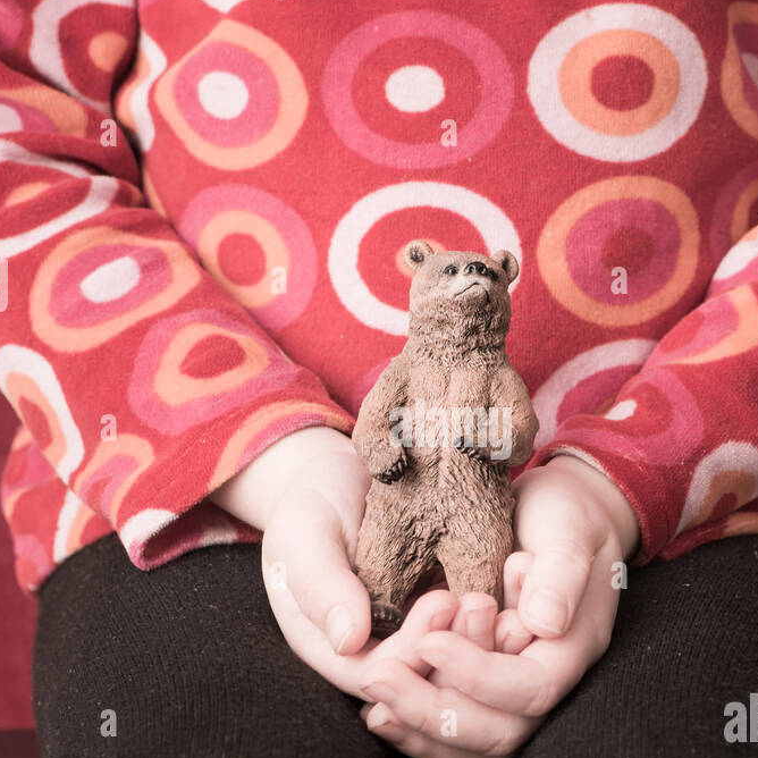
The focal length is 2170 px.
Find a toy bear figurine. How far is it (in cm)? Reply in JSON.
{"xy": [444, 437], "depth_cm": 53.1}
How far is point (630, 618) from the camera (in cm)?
55.2
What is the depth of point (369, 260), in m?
0.624
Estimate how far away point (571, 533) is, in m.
0.532
